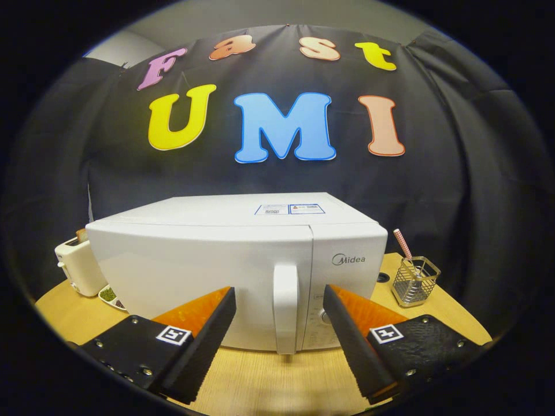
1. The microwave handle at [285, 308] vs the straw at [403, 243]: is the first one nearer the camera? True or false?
True.
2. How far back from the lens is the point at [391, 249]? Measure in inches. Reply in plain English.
The z-distance from the camera to the point at [391, 249] is 22.7 inches.
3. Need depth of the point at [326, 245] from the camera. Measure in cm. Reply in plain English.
The z-distance from the camera to the point at [326, 245] is 15.2 centimetres.
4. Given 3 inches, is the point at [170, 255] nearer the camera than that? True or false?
False.
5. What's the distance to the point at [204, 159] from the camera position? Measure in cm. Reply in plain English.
Along the camera's viewing axis, the point at [204, 159] is 60.0 centimetres out.
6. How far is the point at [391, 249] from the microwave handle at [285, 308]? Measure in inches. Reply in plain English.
The point at [391, 249] and the microwave handle at [285, 308] are 23.7 inches apart.
